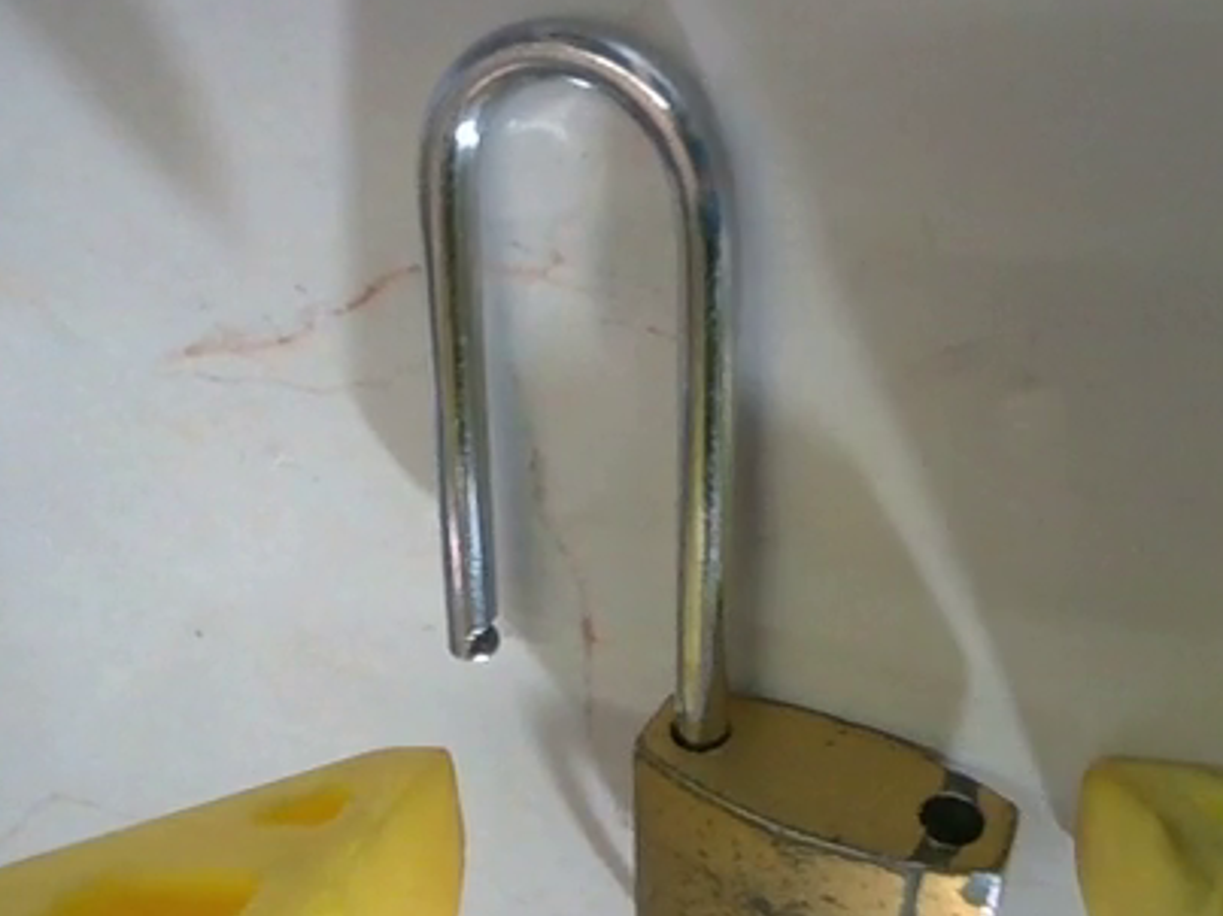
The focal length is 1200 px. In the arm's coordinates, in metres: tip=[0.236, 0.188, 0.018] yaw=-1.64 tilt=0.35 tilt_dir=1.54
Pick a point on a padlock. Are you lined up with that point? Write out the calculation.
Padlock: at (823, 859)
Spot straight below the gripper: (791, 808)
Gap right in the image ≈ 0.005 m
Gap up in the image ≈ 0.002 m
Image right, in the arm's axes = (cos(yaw), sin(yaw)) = (cos(-1.64), sin(-1.64)) = (-0.069, -0.998)
Image up, in the arm's axes = (-sin(yaw), cos(yaw)) = (0.998, -0.069)
Move = gap right × image right + gap up × image up = 0.005 × (-0.069, -0.998) + 0.002 × (0.998, -0.069) = (0.002, -0.005) m
Goal = tip + move = (0.236, 0.188) + (0.002, -0.005) = (0.238, 0.183) m
Distance to move = √(0.002² + (-0.005)²) = 0.005 m
Lined up (within 0.02 m)? 0.005 < 0.02, so yes
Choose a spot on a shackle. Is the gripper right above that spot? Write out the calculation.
Shackle: at (587, 56)
Spot straight below the gripper: (791, 808)
Gap right in the image ≈ -0.017 m
Gap up in the image ≈ 0.056 m
Image right, in the arm's axes = (cos(yaw), sin(yaw)) = (cos(-1.64), sin(-1.64)) = (-0.069, -0.998)
Image up, in the arm's axes = (-sin(yaw), cos(yaw)) = (0.998, -0.069)
Move = gap right × image right + gap up × image up = -0.017 × (-0.069, -0.998) + 0.056 × (0.998, -0.069) = (0.057, 0.013) m
Goal = tip + move = (0.236, 0.188) + (0.057, 0.013) = (0.293, 0.201) m
Distance to move = √(0.057² + 0.013²) = 0.058 m
Lined up (within 0.02 m)? 0.058 ≥ 0.02, so no
